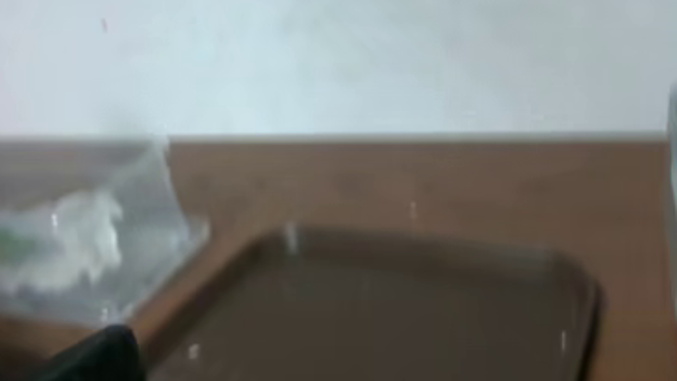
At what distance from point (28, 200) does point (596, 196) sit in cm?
58.6

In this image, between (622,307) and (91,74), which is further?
(91,74)

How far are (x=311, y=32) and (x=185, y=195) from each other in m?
0.230

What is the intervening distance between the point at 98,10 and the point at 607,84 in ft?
2.090

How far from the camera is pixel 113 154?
60.0 cm

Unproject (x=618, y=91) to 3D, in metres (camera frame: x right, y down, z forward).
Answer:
(0.277, -0.097, 0.555)

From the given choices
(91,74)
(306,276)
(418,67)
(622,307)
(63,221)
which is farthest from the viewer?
(91,74)

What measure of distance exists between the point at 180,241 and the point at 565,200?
1.176 feet

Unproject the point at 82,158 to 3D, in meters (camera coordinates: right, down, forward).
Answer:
(-0.245, -0.033, 0.624)

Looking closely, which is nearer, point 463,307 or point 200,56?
point 463,307

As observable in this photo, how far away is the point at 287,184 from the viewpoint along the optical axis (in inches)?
26.13

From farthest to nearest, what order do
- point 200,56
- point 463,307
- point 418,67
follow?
point 200,56 > point 418,67 > point 463,307

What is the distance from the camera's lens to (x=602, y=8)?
1.722ft

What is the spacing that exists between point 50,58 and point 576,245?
771 mm

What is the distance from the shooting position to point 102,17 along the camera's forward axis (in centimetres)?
81.5

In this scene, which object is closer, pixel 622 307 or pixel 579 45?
pixel 622 307

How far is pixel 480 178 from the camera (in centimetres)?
57.6

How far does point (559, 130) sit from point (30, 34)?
0.734 metres

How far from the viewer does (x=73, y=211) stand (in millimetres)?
608

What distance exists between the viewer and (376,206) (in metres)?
0.578

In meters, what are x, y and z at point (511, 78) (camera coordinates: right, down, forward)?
(0.180, -0.116, 0.600)

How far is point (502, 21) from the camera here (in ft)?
1.888

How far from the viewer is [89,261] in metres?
0.566
